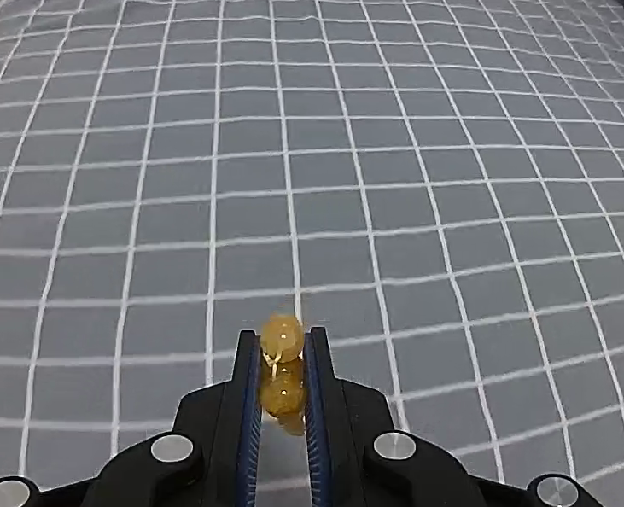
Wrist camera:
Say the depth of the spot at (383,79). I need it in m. 0.437 m
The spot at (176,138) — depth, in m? 0.367 m
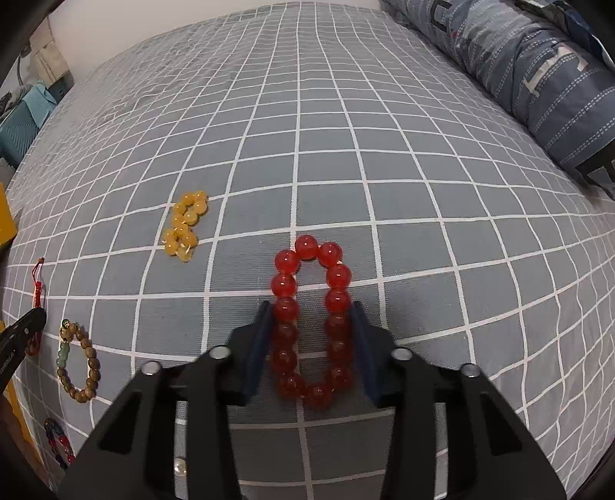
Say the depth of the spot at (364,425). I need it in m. 0.091 m
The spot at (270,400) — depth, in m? 0.098 m
